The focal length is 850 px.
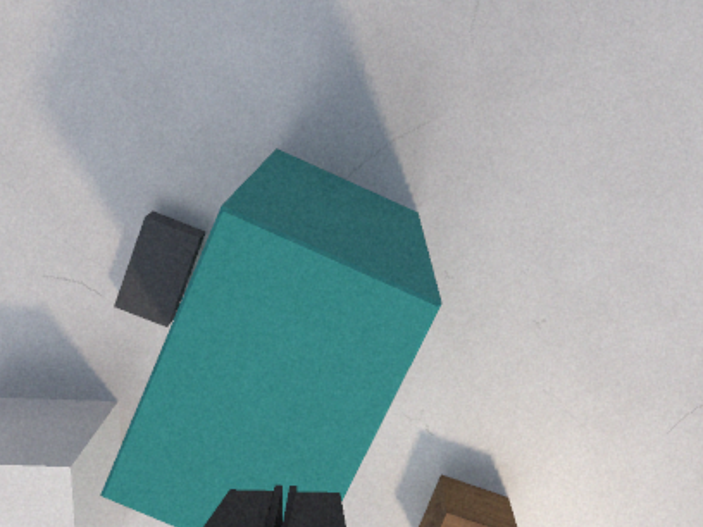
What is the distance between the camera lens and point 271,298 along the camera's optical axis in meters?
0.17

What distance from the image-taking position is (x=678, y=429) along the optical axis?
28.5 cm

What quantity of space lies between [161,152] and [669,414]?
0.19 meters

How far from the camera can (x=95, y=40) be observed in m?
0.26

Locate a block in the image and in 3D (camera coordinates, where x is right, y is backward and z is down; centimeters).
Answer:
(159, 269), at (-6.0, -26.5, 0.2)

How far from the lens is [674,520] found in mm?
293

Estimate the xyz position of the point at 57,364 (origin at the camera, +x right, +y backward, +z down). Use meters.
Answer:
(-0.099, -0.285, 0.034)

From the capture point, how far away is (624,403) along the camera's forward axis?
0.928ft

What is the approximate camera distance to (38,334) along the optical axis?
282 millimetres

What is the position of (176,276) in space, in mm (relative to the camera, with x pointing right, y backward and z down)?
(-55, -266, 4)

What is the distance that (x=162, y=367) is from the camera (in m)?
0.18

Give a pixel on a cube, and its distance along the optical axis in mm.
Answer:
(18,502), 245 mm

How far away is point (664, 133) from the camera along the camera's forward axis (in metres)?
0.26

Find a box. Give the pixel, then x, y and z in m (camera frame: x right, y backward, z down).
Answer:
(279, 347), at (-0.015, -0.175, 0.017)
